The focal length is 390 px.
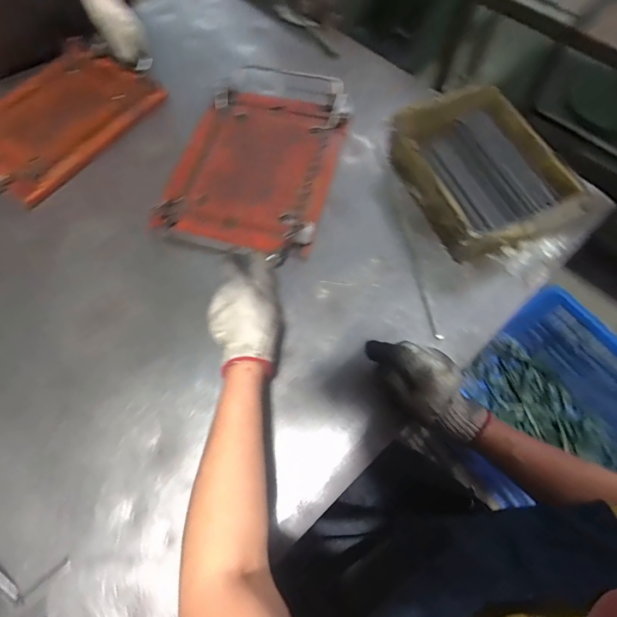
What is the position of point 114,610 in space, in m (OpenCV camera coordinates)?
(-0.201, 0.313, 0.405)

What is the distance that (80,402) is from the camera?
491 millimetres

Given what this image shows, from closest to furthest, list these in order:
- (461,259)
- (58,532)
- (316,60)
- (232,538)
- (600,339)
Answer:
(232,538)
(58,532)
(461,259)
(316,60)
(600,339)

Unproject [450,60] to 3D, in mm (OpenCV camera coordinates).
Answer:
(309, -540, 851)

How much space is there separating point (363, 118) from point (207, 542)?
66.3 centimetres

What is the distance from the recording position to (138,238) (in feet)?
1.975

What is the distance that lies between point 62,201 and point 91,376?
10.92 inches

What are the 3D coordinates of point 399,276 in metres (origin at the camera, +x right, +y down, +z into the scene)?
(0.129, -0.046, 0.555)

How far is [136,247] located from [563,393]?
1199 mm

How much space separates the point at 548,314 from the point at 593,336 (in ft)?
0.369

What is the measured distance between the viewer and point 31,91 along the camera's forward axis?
2.455ft

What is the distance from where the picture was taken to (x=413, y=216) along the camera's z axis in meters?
0.581

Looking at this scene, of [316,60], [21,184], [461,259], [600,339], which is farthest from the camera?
[600,339]

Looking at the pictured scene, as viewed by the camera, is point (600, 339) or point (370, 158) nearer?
point (370, 158)

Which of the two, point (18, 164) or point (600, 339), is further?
point (600, 339)

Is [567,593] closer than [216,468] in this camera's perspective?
Yes

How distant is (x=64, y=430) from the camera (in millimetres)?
476

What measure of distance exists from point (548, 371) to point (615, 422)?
8.14 inches

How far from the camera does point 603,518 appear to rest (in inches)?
11.21

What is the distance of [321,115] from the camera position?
26.20 inches

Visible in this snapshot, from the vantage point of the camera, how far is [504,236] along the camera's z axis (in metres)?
0.499

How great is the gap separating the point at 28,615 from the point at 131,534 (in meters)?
0.117

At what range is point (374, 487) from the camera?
22.38 inches
